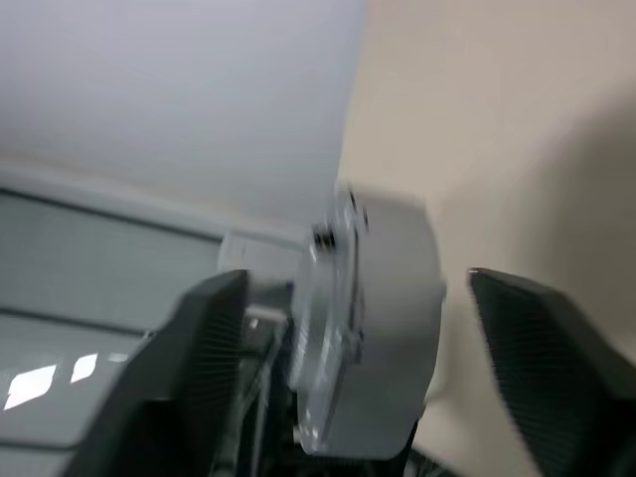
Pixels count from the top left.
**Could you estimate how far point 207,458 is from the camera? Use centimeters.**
7.0 centimeters from the camera.

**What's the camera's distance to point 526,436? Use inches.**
Depth: 3.0 inches.

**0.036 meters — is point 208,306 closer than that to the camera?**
no

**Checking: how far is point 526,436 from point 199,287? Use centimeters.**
Just about 7.3 centimeters.

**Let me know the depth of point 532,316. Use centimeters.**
Looks like 7.6 centimeters.

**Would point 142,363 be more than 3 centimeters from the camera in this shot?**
yes

